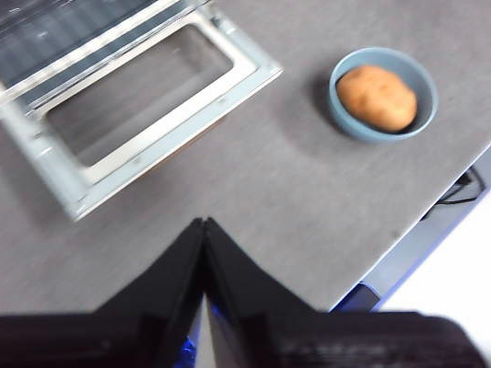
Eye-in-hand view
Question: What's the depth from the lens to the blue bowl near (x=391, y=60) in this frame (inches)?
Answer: Its depth is about 20.1 inches.

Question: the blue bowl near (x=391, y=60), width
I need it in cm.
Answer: Best guess: 12.1 centimetres.

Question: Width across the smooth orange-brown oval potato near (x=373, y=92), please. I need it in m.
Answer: I'd estimate 0.092 metres.

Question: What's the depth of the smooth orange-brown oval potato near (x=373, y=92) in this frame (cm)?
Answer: Close to 48.0 centimetres.

